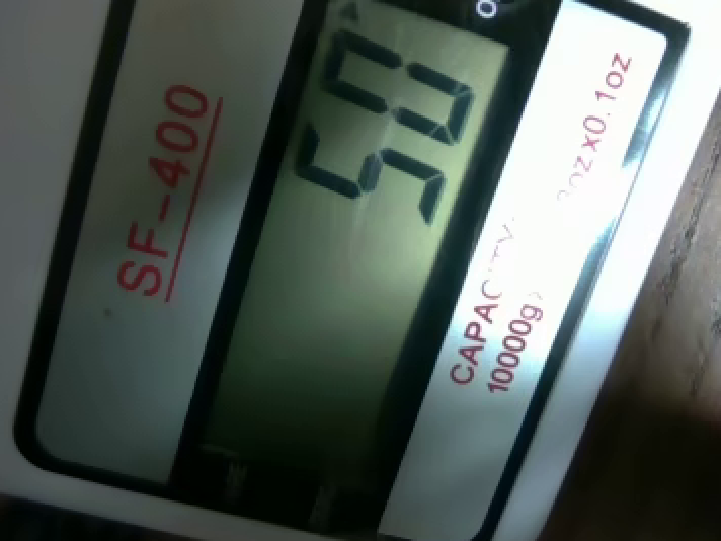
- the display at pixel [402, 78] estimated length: 5.3 cm
